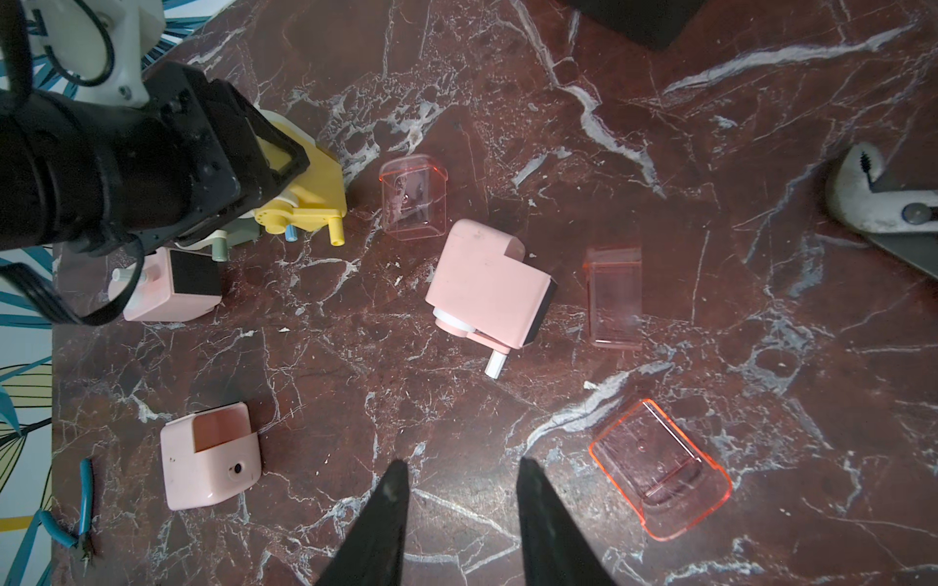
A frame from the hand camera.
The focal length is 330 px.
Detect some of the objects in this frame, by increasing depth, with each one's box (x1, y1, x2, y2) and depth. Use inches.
transparent pink plastic container: [584, 248, 642, 350], 7.7 in
transparent pink plastic container: [589, 399, 732, 541], 8.7 in
pink plastic device: [426, 219, 556, 378], 8.7 in
transparent pink plastic container: [379, 154, 448, 240], 10.8 in
pink plastic device: [160, 403, 261, 510], 11.8 in
pink plastic device: [107, 247, 221, 322], 12.7 in
pink plastic housing: [108, 247, 221, 322], 12.8 in
blue-handled pliers: [39, 458, 93, 568], 16.7 in

